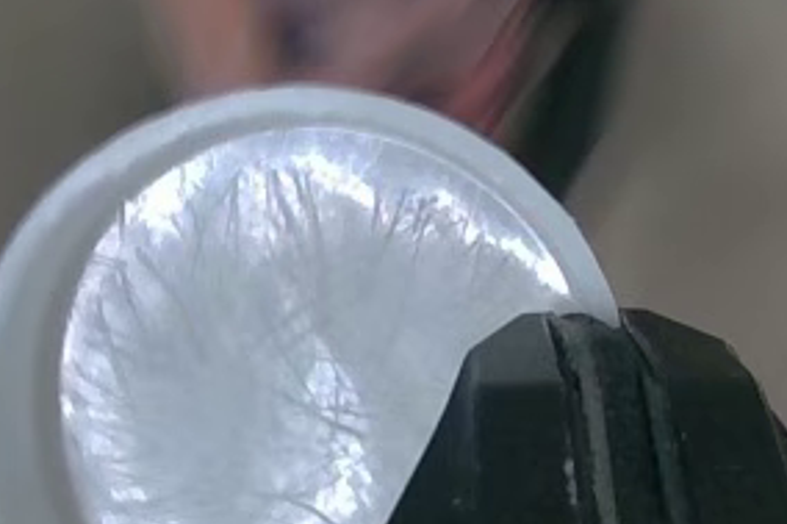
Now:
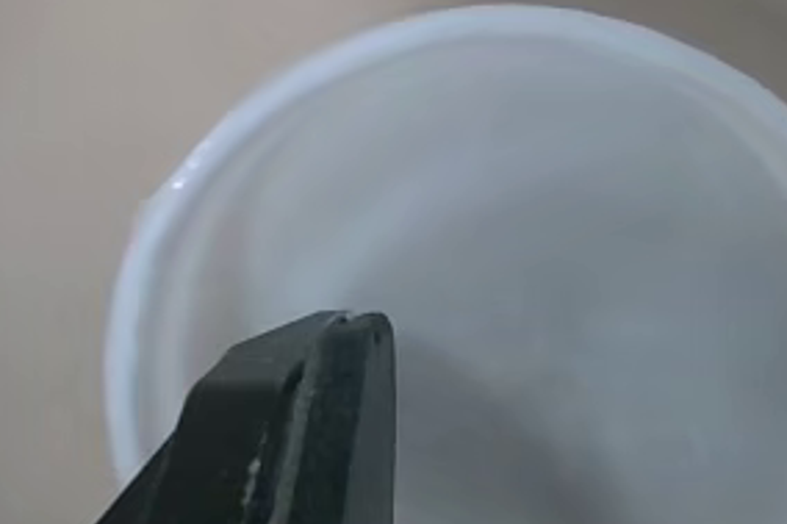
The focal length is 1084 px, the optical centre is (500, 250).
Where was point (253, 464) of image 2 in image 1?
on the gripper
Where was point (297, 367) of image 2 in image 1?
on the gripper
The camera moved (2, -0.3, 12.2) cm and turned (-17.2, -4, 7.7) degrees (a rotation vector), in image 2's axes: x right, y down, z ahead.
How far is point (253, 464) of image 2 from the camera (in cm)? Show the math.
Same point in image 1: it moves with the camera, so can't triangulate
Depth by eye: about 7.2 cm
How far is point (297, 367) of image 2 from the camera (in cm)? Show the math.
Same point in image 1: it moves with the camera, so can't triangulate
Depth by eye: about 9.1 cm
